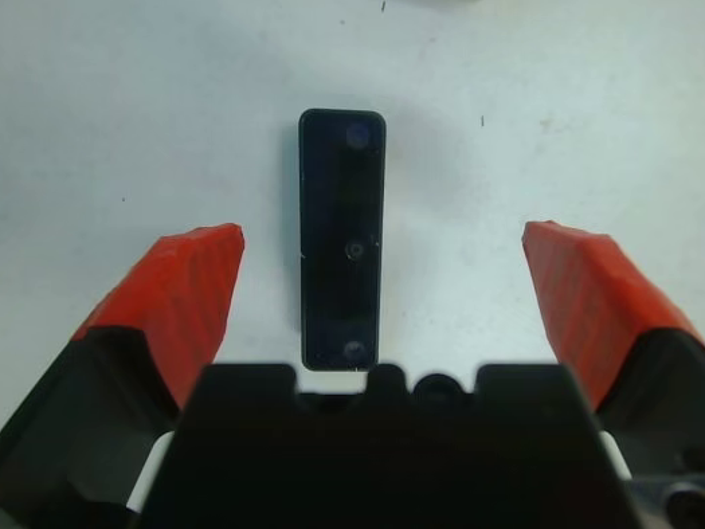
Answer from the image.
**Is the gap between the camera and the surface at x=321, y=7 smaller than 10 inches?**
yes

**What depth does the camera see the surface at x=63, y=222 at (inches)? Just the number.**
5.8

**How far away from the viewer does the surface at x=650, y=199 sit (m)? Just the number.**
0.142

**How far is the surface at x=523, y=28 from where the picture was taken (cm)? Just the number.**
13.1

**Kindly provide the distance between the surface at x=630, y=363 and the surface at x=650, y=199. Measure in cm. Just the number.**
10.0

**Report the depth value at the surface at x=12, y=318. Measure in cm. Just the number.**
15.6

